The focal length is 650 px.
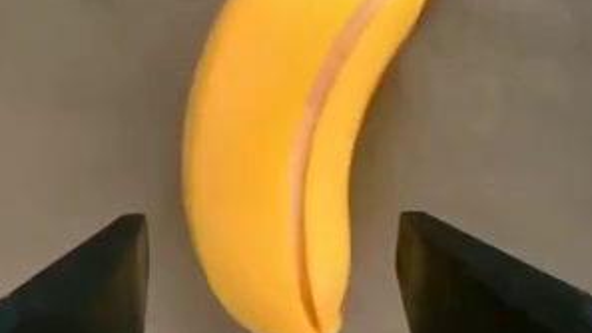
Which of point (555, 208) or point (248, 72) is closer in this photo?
point (248, 72)

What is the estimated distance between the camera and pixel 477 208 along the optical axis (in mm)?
163

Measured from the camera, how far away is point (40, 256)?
17.0cm

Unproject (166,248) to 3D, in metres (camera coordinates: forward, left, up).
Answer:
(0.170, 0.034, -0.021)

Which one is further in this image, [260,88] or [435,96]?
[435,96]

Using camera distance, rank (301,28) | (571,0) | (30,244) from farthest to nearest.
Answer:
(30,244) > (571,0) > (301,28)

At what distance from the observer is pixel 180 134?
0.155 m

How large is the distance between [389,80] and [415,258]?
0.195 ft

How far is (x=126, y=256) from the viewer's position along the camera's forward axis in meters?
0.087

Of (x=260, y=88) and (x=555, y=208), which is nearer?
(x=260, y=88)

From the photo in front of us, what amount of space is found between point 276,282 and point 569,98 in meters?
0.079

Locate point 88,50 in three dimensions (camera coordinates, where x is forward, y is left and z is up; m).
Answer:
(0.143, 0.047, 0.026)

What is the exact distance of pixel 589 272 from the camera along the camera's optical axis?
0.564 feet

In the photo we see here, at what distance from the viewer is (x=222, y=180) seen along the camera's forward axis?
128mm

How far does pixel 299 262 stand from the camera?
13.5cm

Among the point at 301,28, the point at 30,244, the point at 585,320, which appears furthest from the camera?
the point at 30,244

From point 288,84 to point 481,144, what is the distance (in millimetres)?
56

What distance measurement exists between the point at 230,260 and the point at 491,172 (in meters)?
0.067

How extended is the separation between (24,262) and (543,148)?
135mm

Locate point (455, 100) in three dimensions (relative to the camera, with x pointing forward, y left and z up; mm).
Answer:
(152, -36, 15)

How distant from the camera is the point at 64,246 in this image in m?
0.169

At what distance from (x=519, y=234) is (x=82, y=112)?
0.110 m

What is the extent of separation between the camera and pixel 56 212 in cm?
16.5
